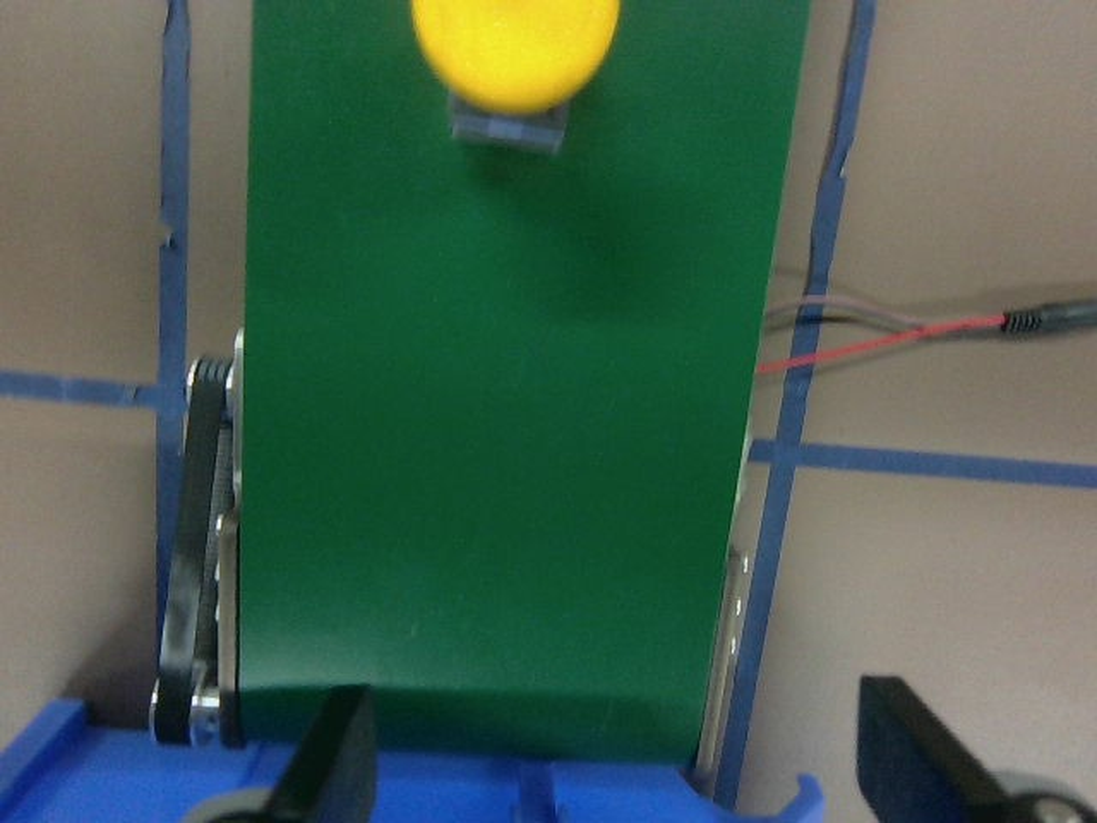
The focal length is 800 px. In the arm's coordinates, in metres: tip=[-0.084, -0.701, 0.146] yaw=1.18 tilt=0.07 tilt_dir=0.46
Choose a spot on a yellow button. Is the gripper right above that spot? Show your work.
Yellow button: pixel (511, 55)
Spot straight below the gripper: (579, 567)
Gap right in the picture: about -0.016 m
Gap up in the picture: about 0.131 m
Picture right, in the arm's axes = (cos(yaw), sin(yaw)) = (cos(1.18), sin(1.18)) = (0.381, 0.925)
Picture up, in the arm's axes = (-sin(yaw), cos(yaw)) = (-0.925, 0.381)
Move = gap right * picture right + gap up * picture up = -0.016 * (0.381, 0.925) + 0.131 * (-0.925, 0.381) = (-0.127, 0.035) m
Target = tip + move = (-0.084, -0.701) + (-0.127, 0.035) = (-0.211, -0.666) m
Length of the move = sqrt((-0.127)^2 + 0.035^2) = 0.132 m
Lined up (within 0.02 m)? 0.132 >= 0.02, so no
